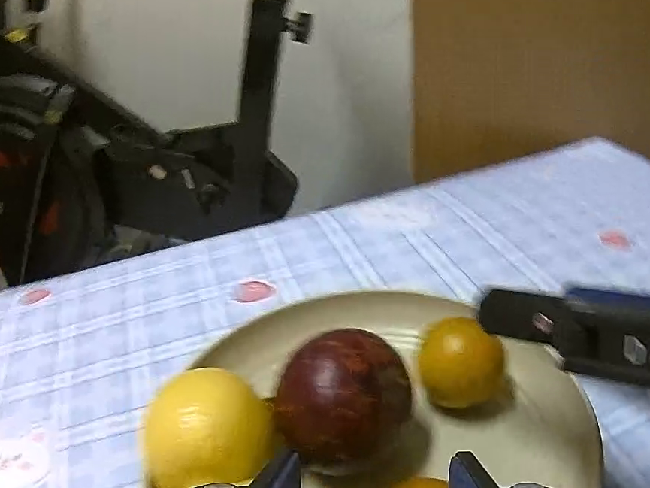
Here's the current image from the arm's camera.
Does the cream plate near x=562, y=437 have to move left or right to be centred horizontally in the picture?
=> Left.
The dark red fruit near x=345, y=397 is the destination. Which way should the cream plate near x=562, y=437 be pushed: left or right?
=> Left.
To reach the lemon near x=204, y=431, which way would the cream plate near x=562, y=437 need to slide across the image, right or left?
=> Left.
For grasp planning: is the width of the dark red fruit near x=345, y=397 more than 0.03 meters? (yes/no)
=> Yes.
